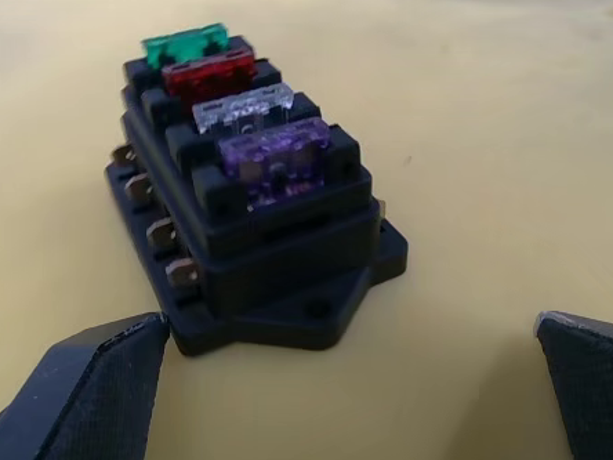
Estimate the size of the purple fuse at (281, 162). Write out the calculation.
Real size ≈ 1.8 cm
Edges: (227, 176), (322, 152)
Size in pixels = √((322 - 227)² + (176 - 152)²) = 98 px
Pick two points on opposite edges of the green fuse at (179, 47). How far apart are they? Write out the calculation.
Real size ≈ 1.9 cm
Edges: (146, 55), (227, 37)
Size in pixels = √((227 - 146)² + (55 - 37)²) = 83 px
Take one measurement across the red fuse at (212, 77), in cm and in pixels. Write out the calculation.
Real size ≈ 2.0 cm
Edges: (165, 89), (254, 68)
Size in pixels = √((254 - 165)² + (89 - 68)²) = 91 px
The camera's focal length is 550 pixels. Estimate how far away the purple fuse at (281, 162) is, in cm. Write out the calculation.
Depth = focal length × real size / size in pixels = 550 × 1.8 / 98 = 10.1 cm
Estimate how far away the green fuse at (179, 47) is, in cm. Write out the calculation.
Depth = focal length × real size / size in pixels = 550 × 1.9 / 83 = 12.6 cm
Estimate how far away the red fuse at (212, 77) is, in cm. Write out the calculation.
Depth = focal length × real size / size in pixels = 550 × 2.0 / 91 = 12.1 cm
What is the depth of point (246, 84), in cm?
11.9
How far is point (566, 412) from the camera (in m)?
0.09
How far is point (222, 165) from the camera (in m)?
0.10
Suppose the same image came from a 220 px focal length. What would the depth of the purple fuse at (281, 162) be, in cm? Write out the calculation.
Depth = focal length × real size / size in pixels = 220 × 1.8 / 98 = 4.0 cm
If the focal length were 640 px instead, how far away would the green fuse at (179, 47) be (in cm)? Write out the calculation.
Depth = focal length × real size / size in pixels = 640 × 1.9 / 83 = 14.7 cm
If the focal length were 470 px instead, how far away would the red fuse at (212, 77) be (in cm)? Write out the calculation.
Depth = focal length × real size / size in pixels = 470 × 2.0 / 91 = 10.3 cm
